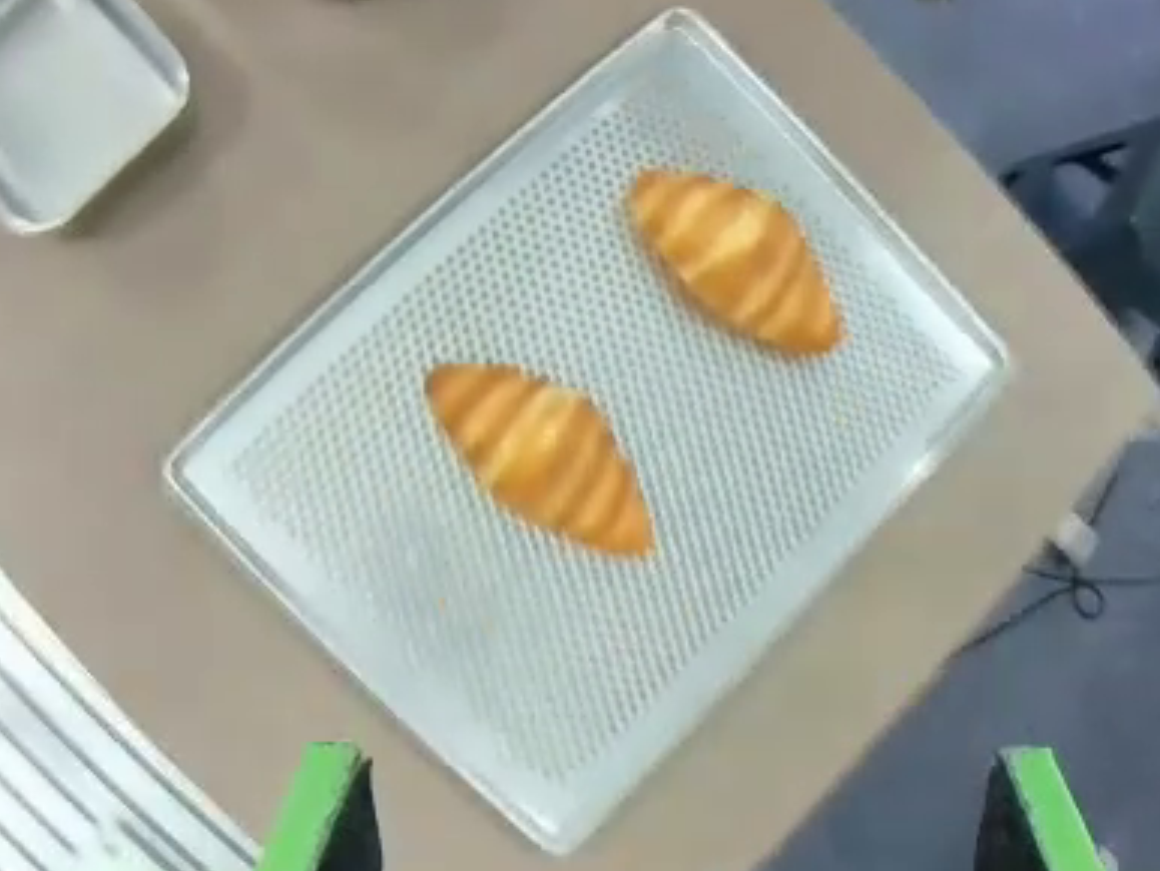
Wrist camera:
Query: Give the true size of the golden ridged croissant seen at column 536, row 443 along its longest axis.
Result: Approx. 5.5 inches.
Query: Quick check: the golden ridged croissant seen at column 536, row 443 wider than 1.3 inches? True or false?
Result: True.
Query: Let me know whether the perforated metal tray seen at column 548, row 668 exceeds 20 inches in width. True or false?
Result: False.
